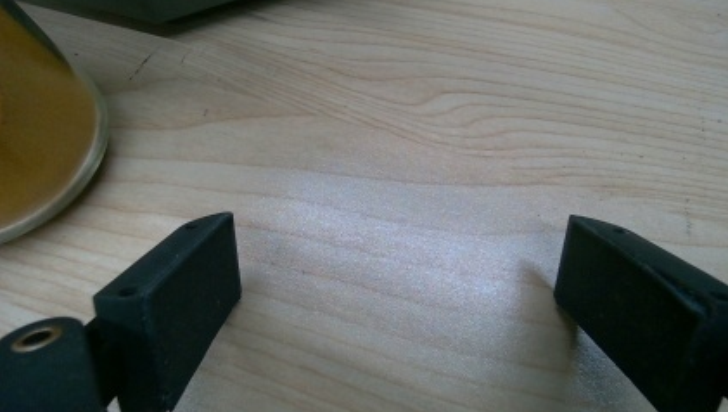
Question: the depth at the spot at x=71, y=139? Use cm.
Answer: 7.8 cm.

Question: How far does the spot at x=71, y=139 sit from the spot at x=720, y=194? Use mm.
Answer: 145 mm.

